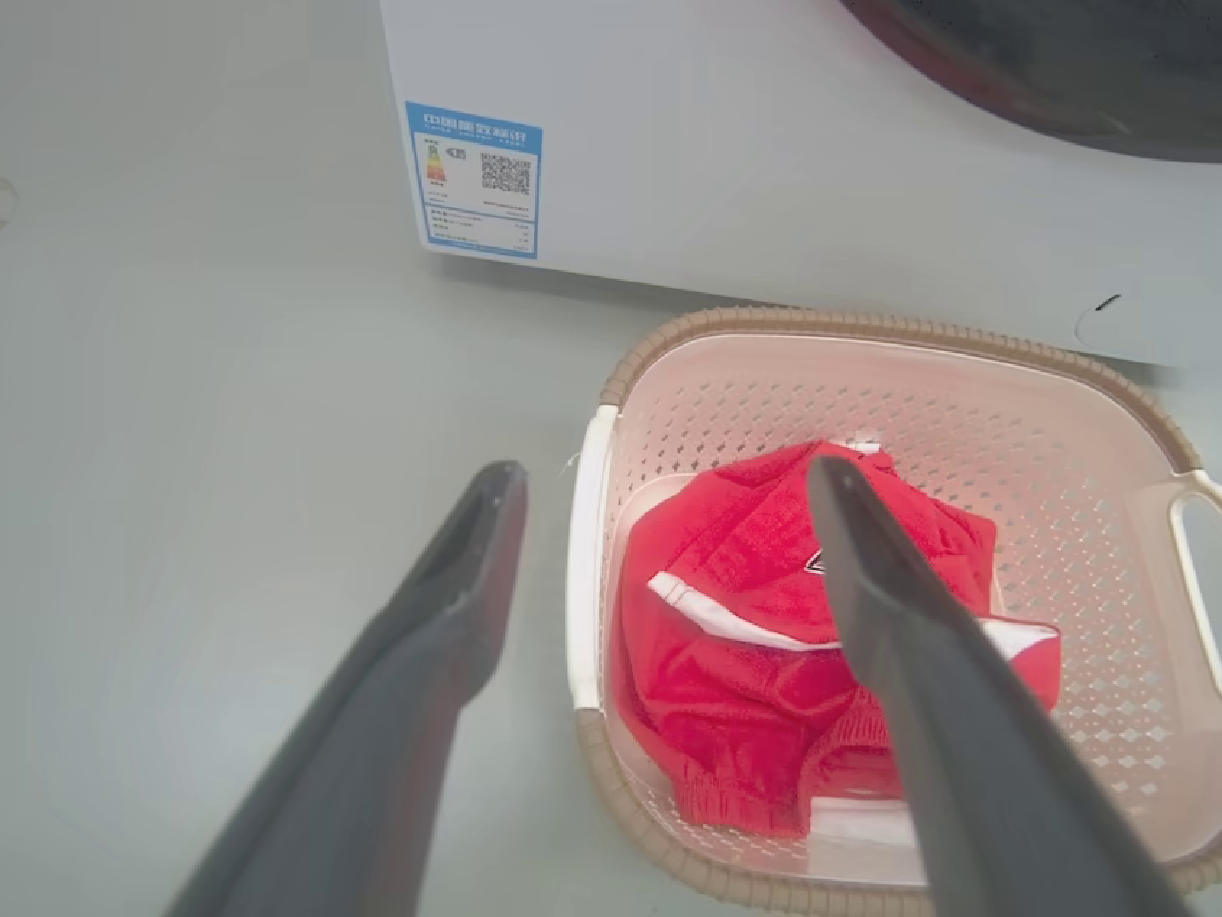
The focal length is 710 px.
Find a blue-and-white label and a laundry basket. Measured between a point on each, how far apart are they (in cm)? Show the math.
Blue-and-white label: at (477, 152), depth ≈ 37.0 cm
Laundry basket: at (1010, 423), depth ≈ 40.3 cm
Difference across the image ≈ 32.6 cm
Depth difference = 40.3 − 37.0 = 3.3 cm
Straight-line distance = √(difference across the image² + depth difference²) = √(32.6² + 3.3²) = 32.8 cm
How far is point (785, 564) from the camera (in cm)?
36.7
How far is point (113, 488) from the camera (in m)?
0.37
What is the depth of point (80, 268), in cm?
42.0
